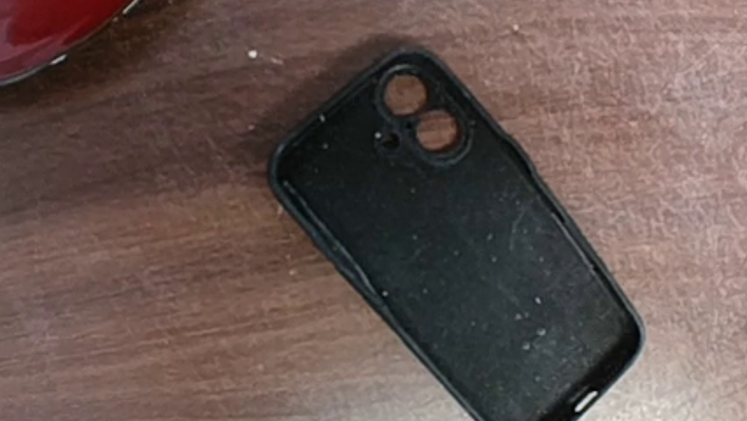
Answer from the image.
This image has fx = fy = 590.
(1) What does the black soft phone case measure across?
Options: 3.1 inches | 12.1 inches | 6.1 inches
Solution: 3.1 inches
